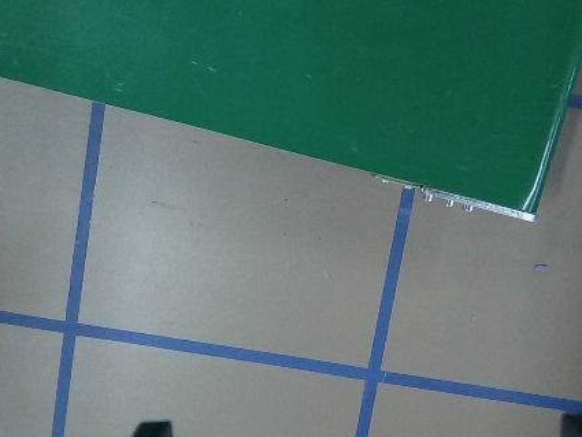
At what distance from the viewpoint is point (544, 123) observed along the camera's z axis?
1.325 feet

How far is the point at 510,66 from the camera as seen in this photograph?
0.40m

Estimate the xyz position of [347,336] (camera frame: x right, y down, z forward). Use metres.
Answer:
(0.045, 0.094, 0.508)

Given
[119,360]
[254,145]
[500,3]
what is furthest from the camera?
[119,360]

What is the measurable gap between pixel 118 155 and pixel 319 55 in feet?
0.60

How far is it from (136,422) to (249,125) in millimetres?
274

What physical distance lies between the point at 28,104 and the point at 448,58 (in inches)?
12.40

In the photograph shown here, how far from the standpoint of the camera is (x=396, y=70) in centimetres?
40.3

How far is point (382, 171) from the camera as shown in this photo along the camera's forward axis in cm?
41.3

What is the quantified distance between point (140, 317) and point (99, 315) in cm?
3.3

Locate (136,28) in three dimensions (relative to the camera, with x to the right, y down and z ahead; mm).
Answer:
(-100, -123, 408)

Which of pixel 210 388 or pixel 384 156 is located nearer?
pixel 384 156

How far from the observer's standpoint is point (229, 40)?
1.331 feet

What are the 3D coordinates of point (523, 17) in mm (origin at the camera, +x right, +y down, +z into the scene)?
(149, -129, 393)

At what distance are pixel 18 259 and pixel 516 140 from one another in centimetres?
38.6

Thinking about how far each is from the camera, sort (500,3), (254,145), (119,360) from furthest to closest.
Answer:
(119,360) → (254,145) → (500,3)

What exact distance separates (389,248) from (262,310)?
0.368 feet

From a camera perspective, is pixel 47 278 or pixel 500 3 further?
pixel 47 278

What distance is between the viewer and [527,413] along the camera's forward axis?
513mm

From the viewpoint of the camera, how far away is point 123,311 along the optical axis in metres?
0.51

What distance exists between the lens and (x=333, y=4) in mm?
399

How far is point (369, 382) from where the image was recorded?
0.51 meters
